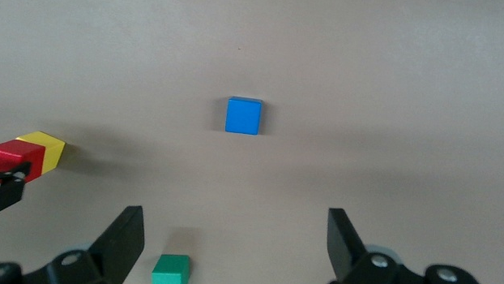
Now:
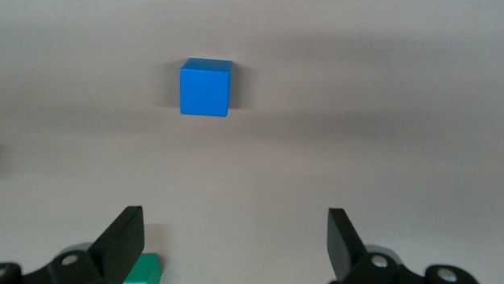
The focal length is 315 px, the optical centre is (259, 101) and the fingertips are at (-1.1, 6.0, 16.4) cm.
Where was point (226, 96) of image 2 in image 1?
[257, 120]
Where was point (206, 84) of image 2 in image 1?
[244, 110]
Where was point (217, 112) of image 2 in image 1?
[250, 131]
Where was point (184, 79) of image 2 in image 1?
[230, 106]
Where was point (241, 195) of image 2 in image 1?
[262, 204]
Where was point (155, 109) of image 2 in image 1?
[205, 130]
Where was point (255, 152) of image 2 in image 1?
[275, 168]
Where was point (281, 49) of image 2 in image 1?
[297, 93]
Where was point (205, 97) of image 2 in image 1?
[243, 119]
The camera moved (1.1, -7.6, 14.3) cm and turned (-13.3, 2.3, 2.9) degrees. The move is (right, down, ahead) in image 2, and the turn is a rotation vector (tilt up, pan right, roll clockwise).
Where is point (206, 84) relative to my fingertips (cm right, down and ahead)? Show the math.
Match in image 1: (244, 110)
Lens distortion: small
Without the rotation = (244, 110) rotated by (13.3, -2.3, -2.9) degrees = (229, 37)
Parallax in y = 37 − 84 = -47 px
Pixels from centre = 37 − 101 = -64 px
Depth = (focal length × move down − pixels from centre × move ahead) / parallax = (315 × (-7.6) − (-64) × 14.3) / (-47) = (-2394 − (-915.2)) / (-47) = -1478.8 / (-47) = 31.5 cm
Right of the camera = (x − centre x) × depth / focal length = (206 − 259) × 31.5 / 315 = -5.3 cm
Down from the camera = (y − centre y) × depth / focal length = (84 − 101) × 31.5 / 315 = -1.7 cm
Offset = (right, down, depth) − fingertips = (-5.3, -1.7, 31.5) − (-1.1, 6.0, 16.4) = (-4.2, -7.7, 15.1) cm
Would closing now pinch that exact spot? no
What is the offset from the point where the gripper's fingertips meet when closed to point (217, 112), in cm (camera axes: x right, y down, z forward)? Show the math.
Match in image 1: (250, 131)
Lens distortion: small
Without the rotation = (250, 131) rotated by (13.3, -2.3, -2.9) degrees = (237, 58)
Parallax in y = 58 − 112 = -54 px
Pixels from centre = 58 − 101 = -43 px
Depth = (focal length × move down − pixels from centre × move ahead) / parallax = (315 × (-7.6) − (-43) × 14.3) / (-54) = (-2394 − (-614.9)) / (-54) = -1779.1 / (-54) = 32.9 cm
Right of the camera = (x − centre x) × depth / focal length = (217 − 259) × 32.9 / 315 = -4.4 cm
Down from the camera = (y − centre y) × depth / focal length = (112 − 101) × 32.9 / 315 = 1.1 cm
Offset = (right, down, depth) − fingertips = (-4.4, 1.1, 32.9) − (-1.1, 6.0, 16.4) = (-3.3, -4.9, 16.5) cm
Would closing now pinch that exact spot? no
